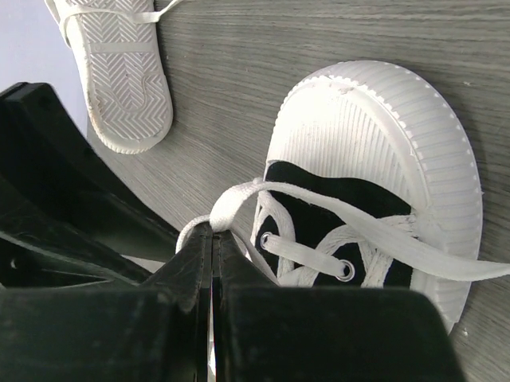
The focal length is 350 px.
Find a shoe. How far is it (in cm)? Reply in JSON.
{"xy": [366, 220], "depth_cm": 12.7}
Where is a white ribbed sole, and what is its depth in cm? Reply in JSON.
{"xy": [393, 142], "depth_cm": 12.3}
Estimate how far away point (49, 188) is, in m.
0.178
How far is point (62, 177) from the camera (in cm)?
17.3
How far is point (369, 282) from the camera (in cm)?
12.9
